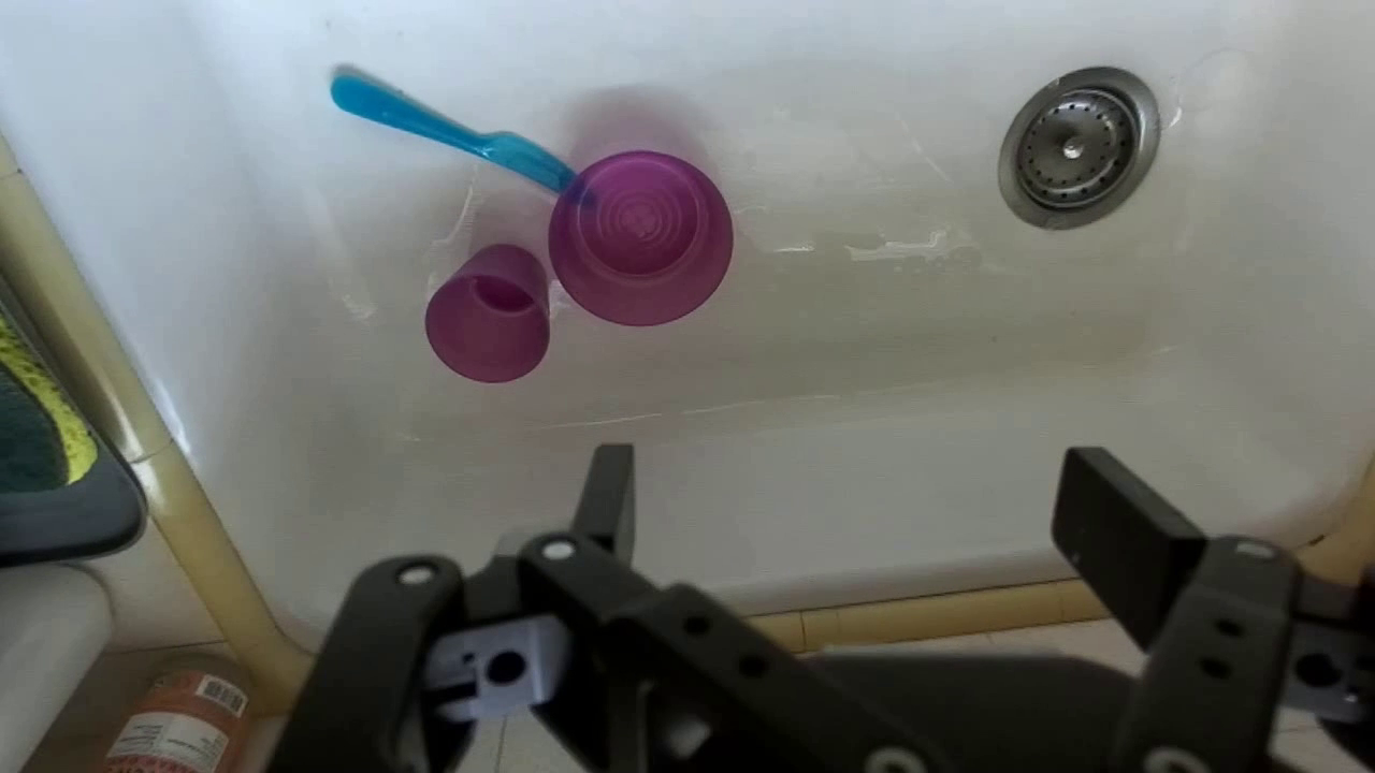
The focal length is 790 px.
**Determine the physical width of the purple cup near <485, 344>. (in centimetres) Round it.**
8 centimetres.

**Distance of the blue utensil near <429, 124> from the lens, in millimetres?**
500 millimetres.

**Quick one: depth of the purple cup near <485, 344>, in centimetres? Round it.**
53 centimetres.

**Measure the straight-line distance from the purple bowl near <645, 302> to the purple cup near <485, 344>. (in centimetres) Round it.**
11 centimetres.

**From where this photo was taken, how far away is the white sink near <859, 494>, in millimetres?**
581 millimetres.

